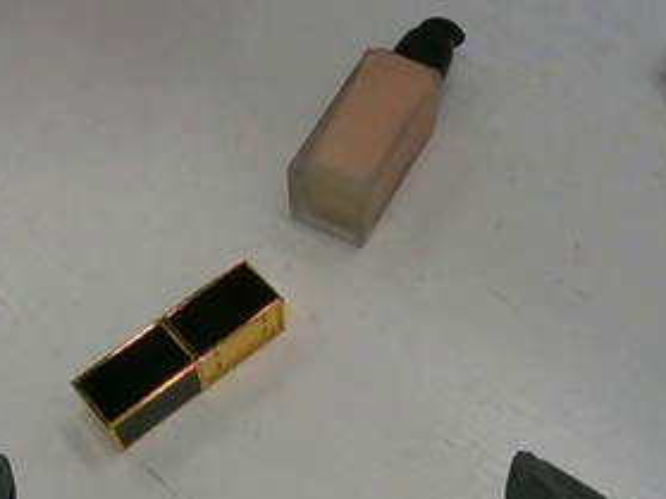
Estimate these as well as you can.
The width across the bottle works out to 38 millimetres.
The camera is separated from the bottle by 337 millimetres.
